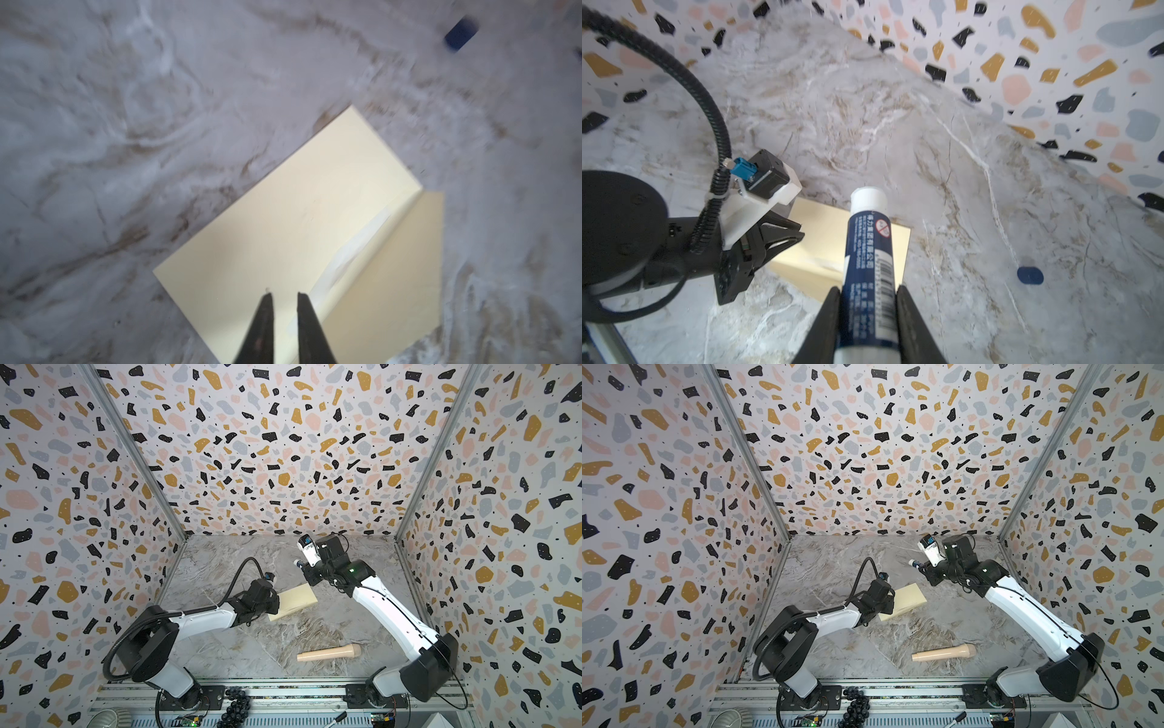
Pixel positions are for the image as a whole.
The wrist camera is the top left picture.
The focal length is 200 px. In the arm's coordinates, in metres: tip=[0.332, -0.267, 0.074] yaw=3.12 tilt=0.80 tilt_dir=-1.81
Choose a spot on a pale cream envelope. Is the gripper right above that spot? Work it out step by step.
Pale cream envelope: pixel (283, 220)
Going straight down, the gripper lands at: (266, 291)
Gap right in the image ≈ 0.012 m
Gap up in the image ≈ 0.050 m
Image right, in the arm's axes = (cos(yaw), sin(yaw)) = (cos(3.12), sin(3.12)) = (-1.000, 0.022)
Image up, in the arm's axes = (-sin(yaw), cos(yaw)) = (-0.022, -1.000)
Move = gap right · image right + gap up · image up = 0.012 · (-1.000, 0.022) + 0.050 · (-0.022, -1.000) = (-0.013, -0.050) m
New position = tip + move = (0.332, -0.267) + (-0.013, -0.050) = (0.319, -0.317) m
Length of the move = √((-0.013)² + (-0.050)²) = 0.052 m
Lined up (within 0.02 m)? 0.052 ≥ 0.02, so no
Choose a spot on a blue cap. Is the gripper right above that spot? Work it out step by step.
Blue cap: pixel (461, 33)
Going straight down, the gripper lands at: (266, 291)
Gap right in the image ≈ 0.235 m
Gap up in the image ≈ 0.277 m
Image right, in the arm's axes = (cos(yaw), sin(yaw)) = (cos(3.12), sin(3.12)) = (-1.000, 0.022)
Image up, in the arm's axes = (-sin(yaw), cos(yaw)) = (-0.022, -1.000)
Move = gap right · image right + gap up · image up = 0.235 · (-1.000, 0.022) + 0.277 · (-0.022, -1.000) = (-0.241, -0.272) m
New position = tip + move = (0.332, -0.267) + (-0.241, -0.272) = (0.091, -0.539) m
Length of the move = √((-0.241)² + (-0.272)²) = 0.363 m
Lined up (within 0.02 m)? 0.363 ≥ 0.02, so no
